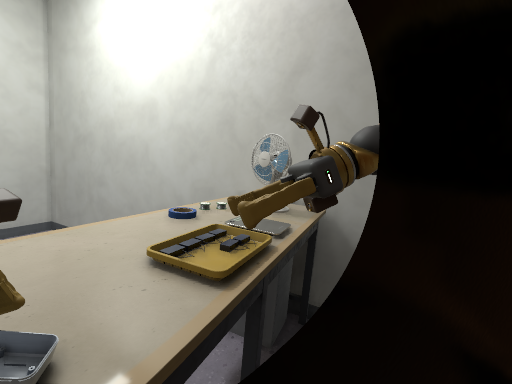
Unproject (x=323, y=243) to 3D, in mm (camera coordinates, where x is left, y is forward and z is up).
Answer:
(-422, 1510, -322)

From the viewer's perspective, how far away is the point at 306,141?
150.3 centimetres

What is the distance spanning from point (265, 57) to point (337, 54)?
45.2 centimetres

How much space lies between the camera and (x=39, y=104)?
2542 millimetres

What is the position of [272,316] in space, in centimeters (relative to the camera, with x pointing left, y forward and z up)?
(-8.7, 127.9, -66.0)

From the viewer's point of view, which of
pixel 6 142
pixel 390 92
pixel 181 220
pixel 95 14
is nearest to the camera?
pixel 390 92

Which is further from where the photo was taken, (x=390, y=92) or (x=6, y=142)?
(x=6, y=142)

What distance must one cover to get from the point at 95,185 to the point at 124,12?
1.57m

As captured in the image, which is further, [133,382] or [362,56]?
[362,56]

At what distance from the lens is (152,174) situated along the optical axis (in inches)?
81.34

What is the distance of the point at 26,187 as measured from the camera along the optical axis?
8.318ft

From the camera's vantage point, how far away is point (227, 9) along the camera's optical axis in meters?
1.65

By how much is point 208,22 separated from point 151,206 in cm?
150.0

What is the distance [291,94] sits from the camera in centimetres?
151.8

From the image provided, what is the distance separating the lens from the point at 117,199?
227.8 cm

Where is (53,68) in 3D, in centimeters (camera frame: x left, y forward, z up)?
(212.1, 253.0, 129.4)

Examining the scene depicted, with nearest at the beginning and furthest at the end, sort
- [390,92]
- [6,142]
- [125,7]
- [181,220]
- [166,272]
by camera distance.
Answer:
[390,92] < [166,272] < [181,220] < [125,7] < [6,142]

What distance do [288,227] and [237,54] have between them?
132.3 cm

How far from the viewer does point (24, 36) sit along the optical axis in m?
2.37

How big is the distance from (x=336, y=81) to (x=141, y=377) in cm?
153.6

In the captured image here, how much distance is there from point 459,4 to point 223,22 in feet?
6.67

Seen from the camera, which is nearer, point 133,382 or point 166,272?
point 133,382

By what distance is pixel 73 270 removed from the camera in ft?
1.62
